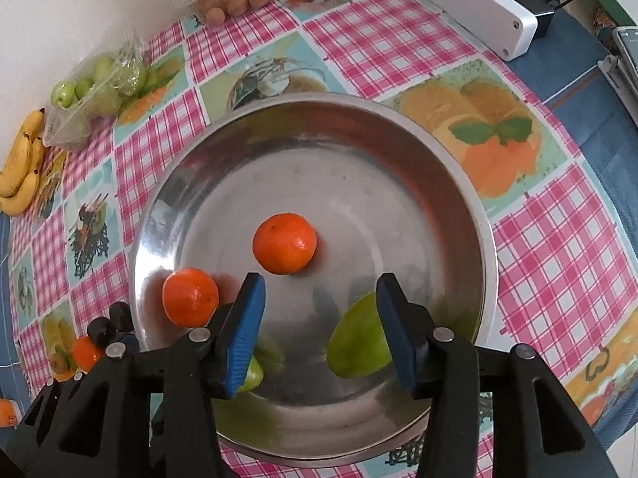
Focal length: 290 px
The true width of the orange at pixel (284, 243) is 3.6 cm.
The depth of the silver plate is 17.8 cm.
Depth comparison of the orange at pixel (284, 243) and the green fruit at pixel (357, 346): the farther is the orange.
